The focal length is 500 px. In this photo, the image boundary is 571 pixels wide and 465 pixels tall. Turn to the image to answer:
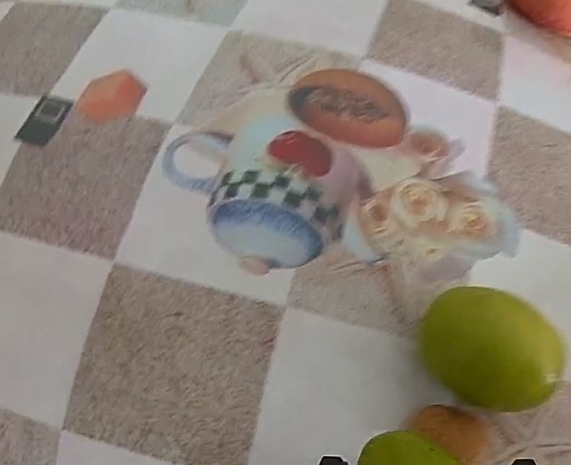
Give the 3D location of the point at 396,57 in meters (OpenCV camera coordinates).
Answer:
(0.048, -0.086, 0.228)

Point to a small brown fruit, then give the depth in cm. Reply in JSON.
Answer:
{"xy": [453, 429], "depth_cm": 14.1}

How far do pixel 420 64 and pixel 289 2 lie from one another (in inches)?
2.95

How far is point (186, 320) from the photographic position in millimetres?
171

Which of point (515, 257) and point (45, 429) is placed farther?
point (515, 257)

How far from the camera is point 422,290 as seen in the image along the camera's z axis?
0.181 metres

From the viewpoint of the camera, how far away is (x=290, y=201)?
0.192m

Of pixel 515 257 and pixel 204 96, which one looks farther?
pixel 204 96

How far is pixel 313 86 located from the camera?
0.218 meters

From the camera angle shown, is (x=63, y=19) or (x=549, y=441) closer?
(x=549, y=441)

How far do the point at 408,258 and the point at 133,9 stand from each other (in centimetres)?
18.7

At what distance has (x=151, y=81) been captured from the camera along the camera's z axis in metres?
0.214

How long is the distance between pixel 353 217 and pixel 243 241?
4.3 cm

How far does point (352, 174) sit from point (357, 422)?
96mm

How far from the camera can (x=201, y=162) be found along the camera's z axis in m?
0.197

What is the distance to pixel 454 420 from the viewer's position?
143 mm

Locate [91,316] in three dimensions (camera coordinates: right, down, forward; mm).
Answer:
(-71, 26, 169)

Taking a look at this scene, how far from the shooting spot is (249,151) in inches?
7.90
